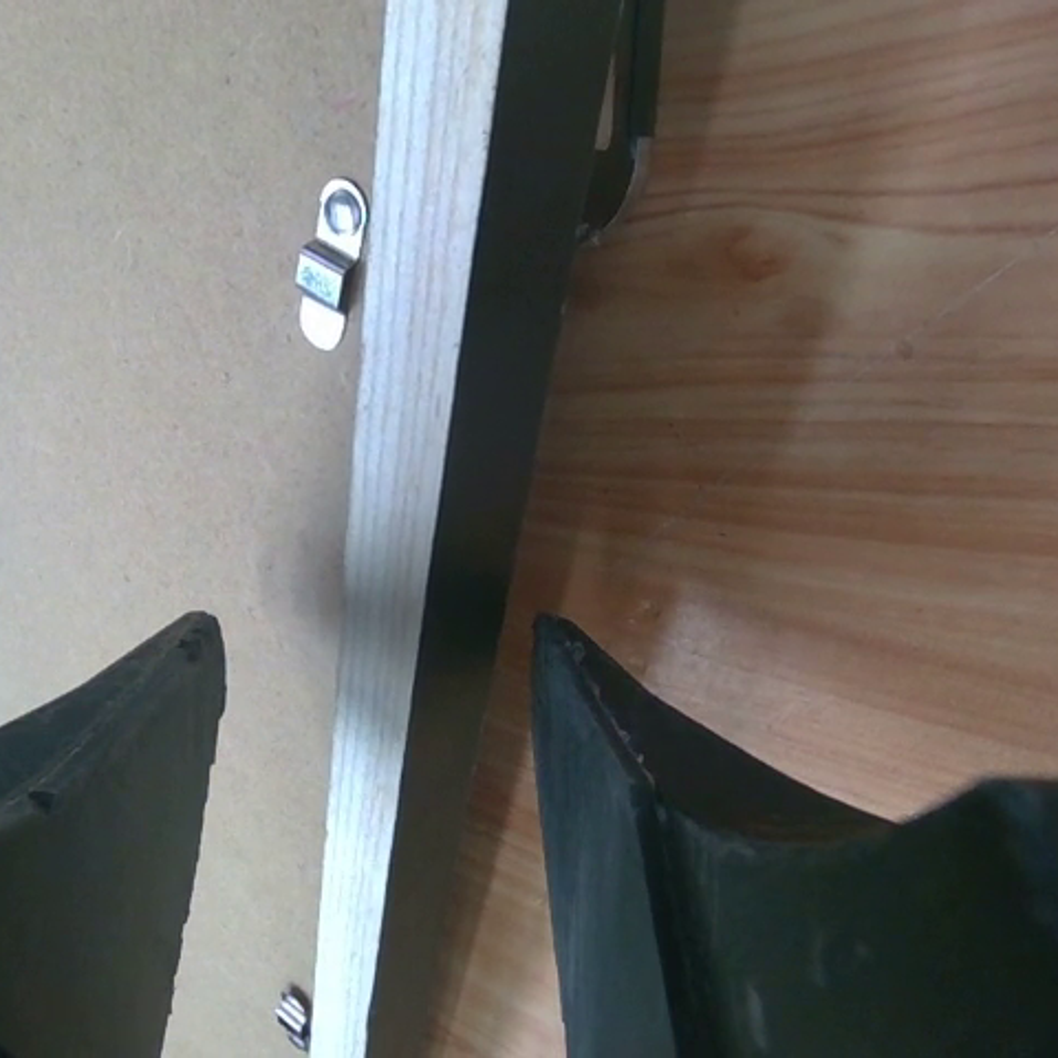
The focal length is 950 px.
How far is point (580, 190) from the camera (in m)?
0.115
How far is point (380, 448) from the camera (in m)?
0.131
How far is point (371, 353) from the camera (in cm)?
12.8
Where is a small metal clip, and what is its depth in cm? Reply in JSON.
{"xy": [331, 254], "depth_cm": 13.7}
